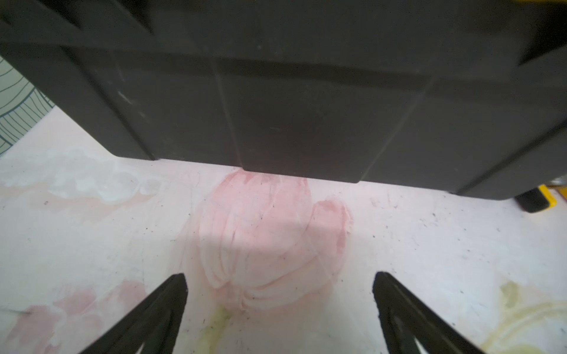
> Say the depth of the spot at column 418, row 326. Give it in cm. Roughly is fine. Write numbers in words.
Seven centimetres
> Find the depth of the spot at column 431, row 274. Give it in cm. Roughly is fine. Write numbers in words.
Thirteen centimetres
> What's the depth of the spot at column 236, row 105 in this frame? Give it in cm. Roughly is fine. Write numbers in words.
Ten centimetres
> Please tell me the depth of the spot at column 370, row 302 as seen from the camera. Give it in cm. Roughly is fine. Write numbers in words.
Twelve centimetres
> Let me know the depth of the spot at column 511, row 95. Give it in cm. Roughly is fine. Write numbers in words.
Eight centimetres
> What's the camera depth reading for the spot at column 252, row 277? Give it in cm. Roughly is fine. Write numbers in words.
Thirteen centimetres
